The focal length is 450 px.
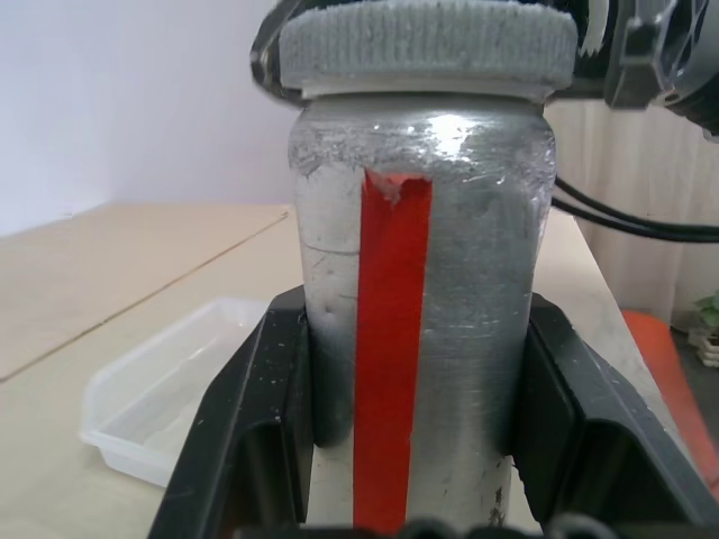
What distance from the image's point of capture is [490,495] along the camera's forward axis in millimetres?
80

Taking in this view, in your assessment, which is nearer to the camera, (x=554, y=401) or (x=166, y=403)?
(x=554, y=401)

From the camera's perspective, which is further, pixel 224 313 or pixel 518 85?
pixel 224 313

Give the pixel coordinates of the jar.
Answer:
[418,337]

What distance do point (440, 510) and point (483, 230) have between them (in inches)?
2.00

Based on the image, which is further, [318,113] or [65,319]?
[65,319]

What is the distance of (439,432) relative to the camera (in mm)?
70

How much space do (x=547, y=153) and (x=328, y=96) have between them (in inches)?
1.32

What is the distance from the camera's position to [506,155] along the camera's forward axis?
0.197 ft

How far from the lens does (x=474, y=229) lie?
0.061 m

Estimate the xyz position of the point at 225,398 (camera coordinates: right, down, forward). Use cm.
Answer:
(-2.0, 1.9, 6.4)

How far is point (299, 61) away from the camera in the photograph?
2.48 inches

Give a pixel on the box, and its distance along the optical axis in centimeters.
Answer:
(169, 400), 22.4 centimeters

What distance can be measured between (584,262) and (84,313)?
1.440 feet

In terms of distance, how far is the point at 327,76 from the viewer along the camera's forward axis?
6.1 centimetres

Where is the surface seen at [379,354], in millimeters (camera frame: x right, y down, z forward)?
(2, 12, 63)

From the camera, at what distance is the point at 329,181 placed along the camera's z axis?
6.4 centimetres

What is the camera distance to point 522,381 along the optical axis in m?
0.075

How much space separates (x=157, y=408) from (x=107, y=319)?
0.549ft
